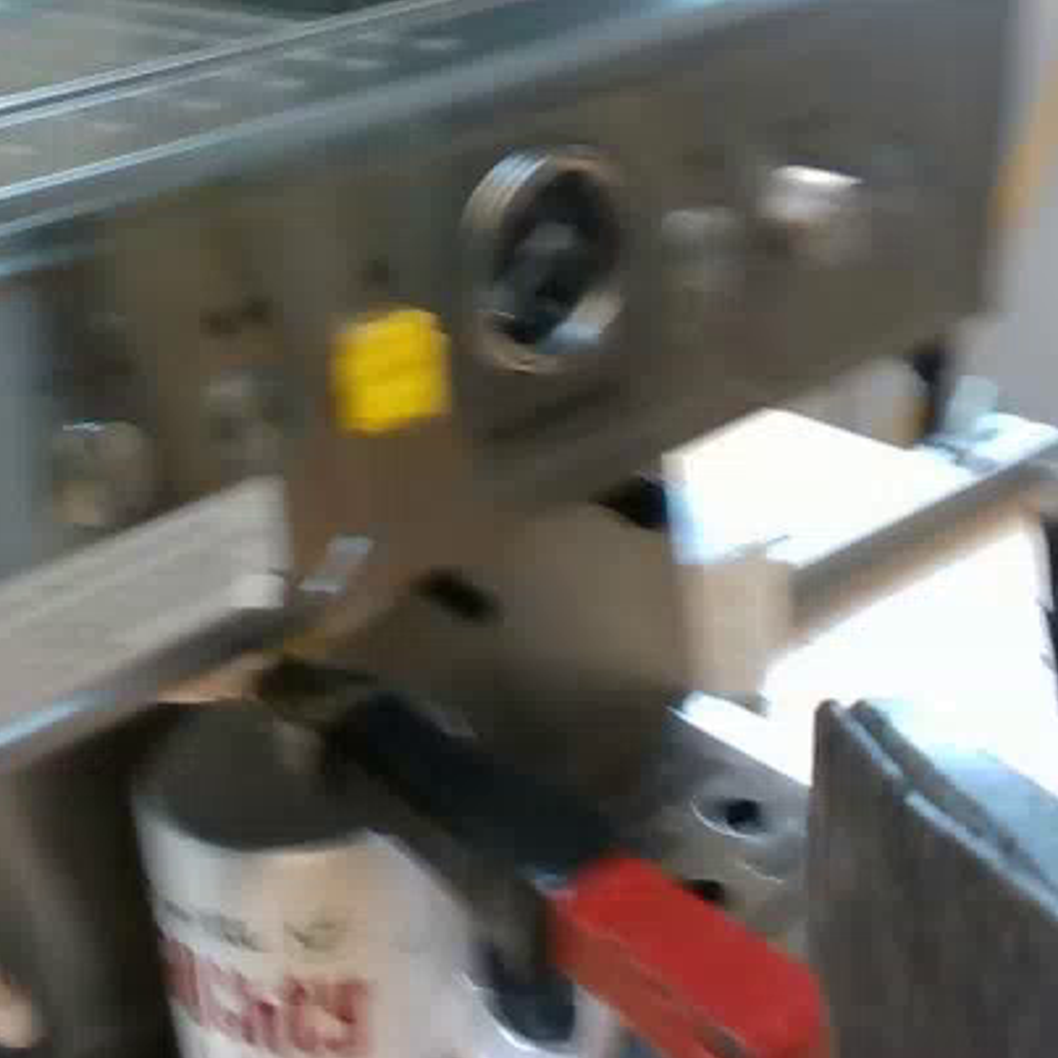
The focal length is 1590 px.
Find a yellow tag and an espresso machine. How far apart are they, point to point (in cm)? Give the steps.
Yellow tag: at (392, 353), depth ~ 30.0 cm
Espresso machine: at (216, 295), depth ~ 27.3 cm
Offset in the image plane ~ 3.2 cm
Depth offset = 30.0 - 27.3 = 2.7 cm
Straight-line distance = sqrt(offset in the image plane**2 + depth offset**2) = sqrt(3.2**2 + 2.7**2) = 4.2 cm
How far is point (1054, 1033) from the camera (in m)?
0.082
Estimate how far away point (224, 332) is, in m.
0.277
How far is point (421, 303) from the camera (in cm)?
30.2
